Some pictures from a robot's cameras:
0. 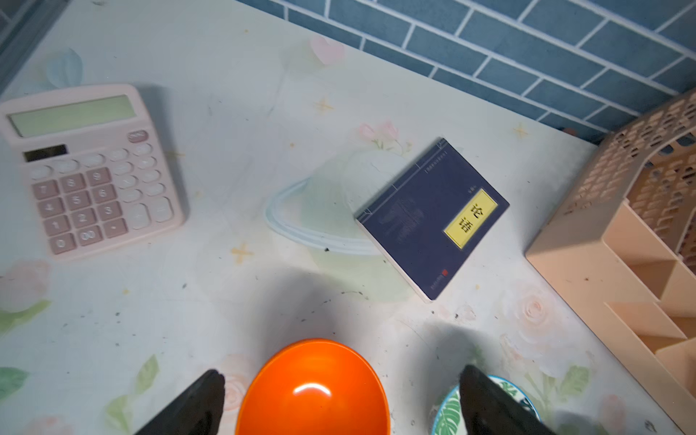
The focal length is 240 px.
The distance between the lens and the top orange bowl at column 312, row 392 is 236 millimetres.
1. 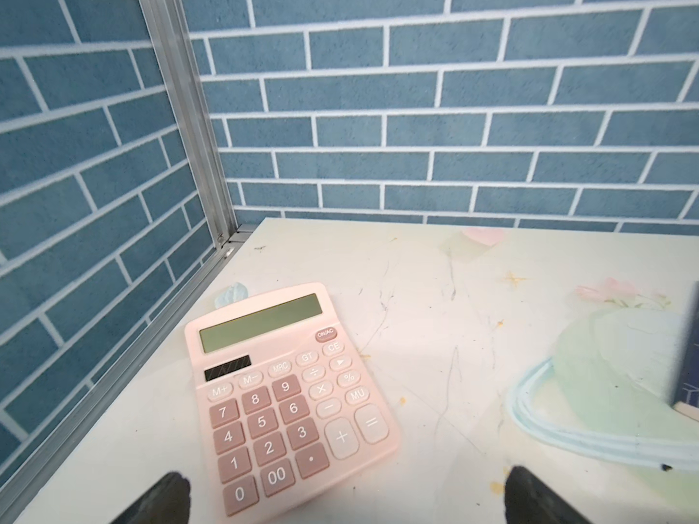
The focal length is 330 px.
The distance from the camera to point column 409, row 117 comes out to 414 millimetres.
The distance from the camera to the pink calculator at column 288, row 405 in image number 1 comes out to 206 millimetres.
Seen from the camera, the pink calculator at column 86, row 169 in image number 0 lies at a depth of 236 millimetres.
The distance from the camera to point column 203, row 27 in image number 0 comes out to 329 millimetres.
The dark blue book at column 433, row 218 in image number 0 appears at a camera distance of 313 millimetres.
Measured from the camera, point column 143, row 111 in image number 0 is 255 millimetres away.
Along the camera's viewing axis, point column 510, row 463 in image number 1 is 193 millimetres out.
